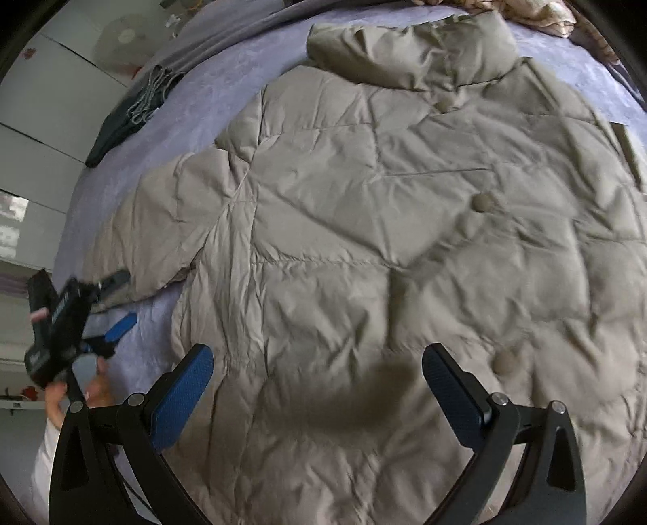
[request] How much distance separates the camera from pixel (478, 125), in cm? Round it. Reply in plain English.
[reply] 14 centimetres or so.
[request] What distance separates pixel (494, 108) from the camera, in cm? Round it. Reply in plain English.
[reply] Close to 14 centimetres.
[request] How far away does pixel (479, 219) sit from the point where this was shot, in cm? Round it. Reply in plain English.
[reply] Pixel (479, 219) sits about 13 centimetres away.
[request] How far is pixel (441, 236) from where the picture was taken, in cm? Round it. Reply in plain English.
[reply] I'd estimate 15 centimetres.
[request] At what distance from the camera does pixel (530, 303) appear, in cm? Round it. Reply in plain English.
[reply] The depth is 11 centimetres.
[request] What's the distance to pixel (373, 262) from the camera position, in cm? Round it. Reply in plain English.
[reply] Estimated at 16 centimetres.
